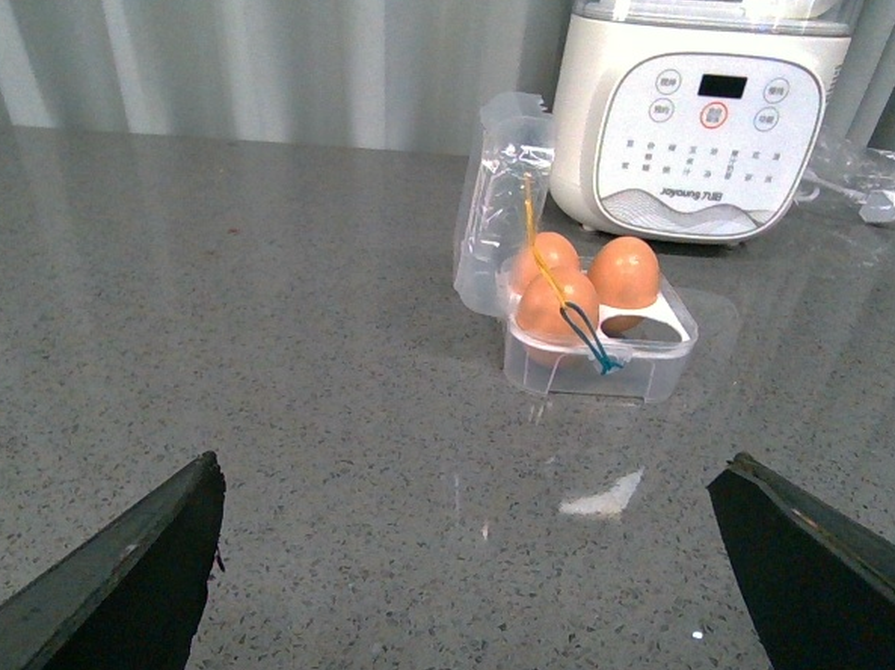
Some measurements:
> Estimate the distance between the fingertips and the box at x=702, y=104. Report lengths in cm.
43.3
